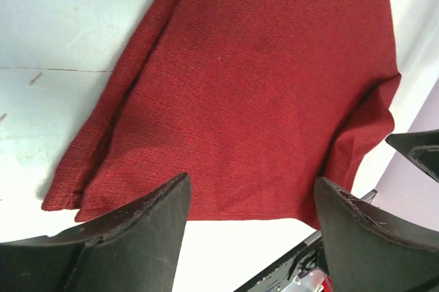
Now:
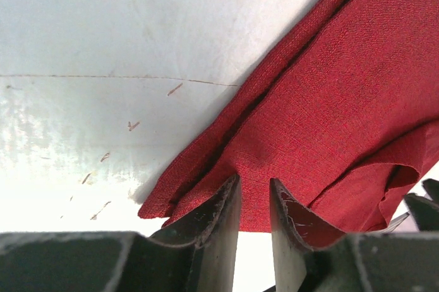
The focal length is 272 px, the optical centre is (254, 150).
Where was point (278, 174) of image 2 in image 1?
[197, 158]
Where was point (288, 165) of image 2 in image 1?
[202, 146]
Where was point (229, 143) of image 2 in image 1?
[118, 127]
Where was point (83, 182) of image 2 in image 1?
out of view
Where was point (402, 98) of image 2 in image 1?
[303, 71]
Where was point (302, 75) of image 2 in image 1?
[175, 55]
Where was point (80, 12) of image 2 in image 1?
out of view
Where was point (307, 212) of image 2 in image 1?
on the gripper
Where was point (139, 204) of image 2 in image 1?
[39, 198]
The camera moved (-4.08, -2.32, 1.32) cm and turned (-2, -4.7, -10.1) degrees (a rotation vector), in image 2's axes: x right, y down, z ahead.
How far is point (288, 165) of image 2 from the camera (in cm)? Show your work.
Match in image 1: (202, 146)
Lens distortion: small
Corrected for the turn = (202, 146) rotated by (2, 4.7, 10.1) degrees = (227, 130)
Parallax in x = 227 - 288 = -61 px
Pixels from centre = 227 - 254 = -27 px
Depth = (focal length * move right - pixels from centre * move ahead) / parallax = (272 * (-4.08) - (-27) * 1.32) / (-61) = (-1109.76 - (-35.64)) / (-61) = -1074.12 / (-61) = 17.6 cm
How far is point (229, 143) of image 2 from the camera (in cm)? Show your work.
Match in image 1: (118, 127)
Lens distortion: small
Corrected for the turn = (118, 127) rotated by (2, 4.7, 10.1) degrees = (151, 98)
Parallax in x = 151 - 229 = -78 px
Pixels from centre = 151 - 254 = -103 px
Depth = (focal length * move right - pixels from centre * move ahead) / parallax = (272 * (-4.08) - (-103) * 1.32) / (-78) = (-1109.76 - (-135.96)) / (-78) = -973.8 / (-78) = 12.5 cm
